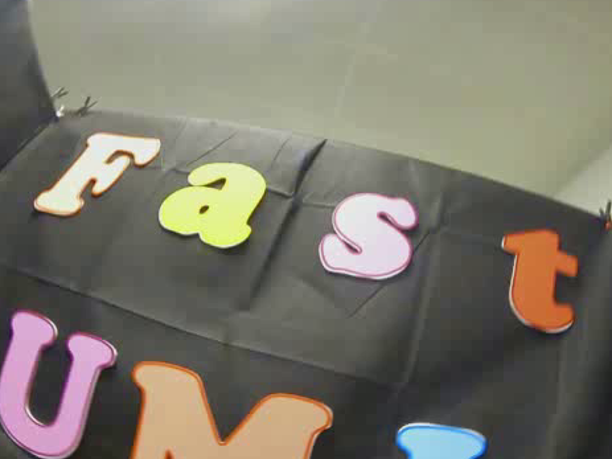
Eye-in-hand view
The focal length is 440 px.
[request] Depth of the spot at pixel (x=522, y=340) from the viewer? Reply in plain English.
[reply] Around 74.2 cm.
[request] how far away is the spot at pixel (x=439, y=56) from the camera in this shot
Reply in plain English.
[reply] It's about 218.7 cm away.
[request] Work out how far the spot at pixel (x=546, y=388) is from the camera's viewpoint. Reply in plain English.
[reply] It's about 66.9 cm away.
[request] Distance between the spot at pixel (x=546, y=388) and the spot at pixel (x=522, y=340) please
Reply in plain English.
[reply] Just about 11.8 cm.
